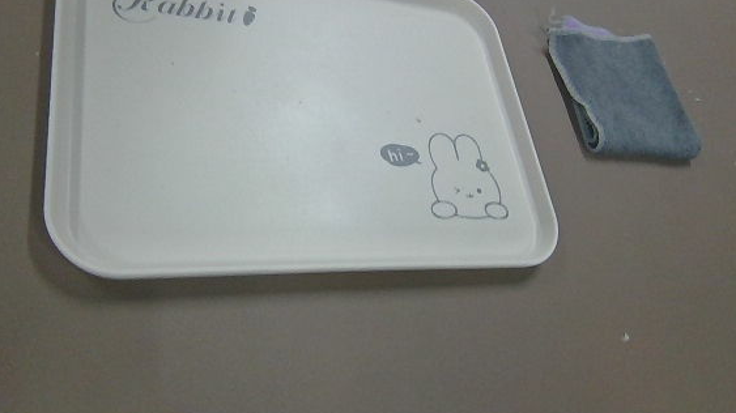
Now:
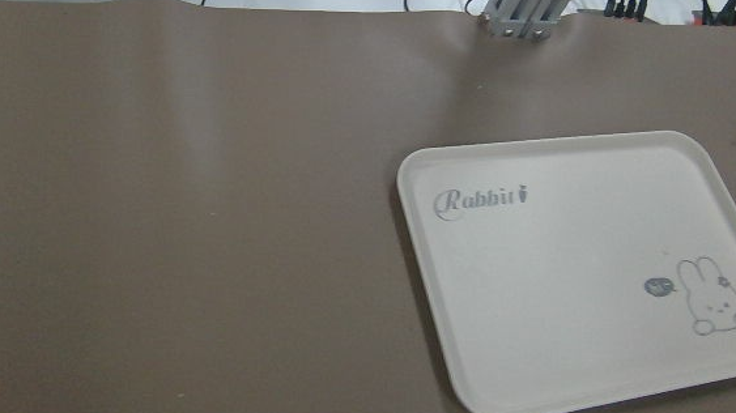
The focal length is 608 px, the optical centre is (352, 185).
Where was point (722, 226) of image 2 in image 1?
[496, 109]
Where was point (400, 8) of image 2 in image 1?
out of view
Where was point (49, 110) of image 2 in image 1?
out of view
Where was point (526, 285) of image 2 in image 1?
[216, 117]
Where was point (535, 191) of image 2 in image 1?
[267, 17]
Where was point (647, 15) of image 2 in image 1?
out of view
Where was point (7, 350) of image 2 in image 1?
out of view
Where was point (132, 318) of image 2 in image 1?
out of view
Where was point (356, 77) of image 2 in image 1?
out of view
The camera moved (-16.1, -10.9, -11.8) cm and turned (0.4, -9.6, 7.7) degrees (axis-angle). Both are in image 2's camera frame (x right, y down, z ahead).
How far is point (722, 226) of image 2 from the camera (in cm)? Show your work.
Match in image 1: (496, 109)
Lens distortion: small
With the camera's turn undone = (496, 109) rotated by (-0.4, 9.6, -7.7) degrees = (596, 83)
Shift in y = 83 − 226 = -143 px
Pixels from centre = 83 − 185 = -102 px
Depth = (focal length × move down − pixels from centre × move ahead) / shift = (608 × (-10.9) − (-102) × (-11.8)) / (-143) = (-6627.2 − 1203.6) / (-143) = -7830.8 / (-143) = 54.8 cm
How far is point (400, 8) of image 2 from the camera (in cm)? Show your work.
Match in image 1: out of view, so can't triangulate
Depth ≈ 74.8 cm
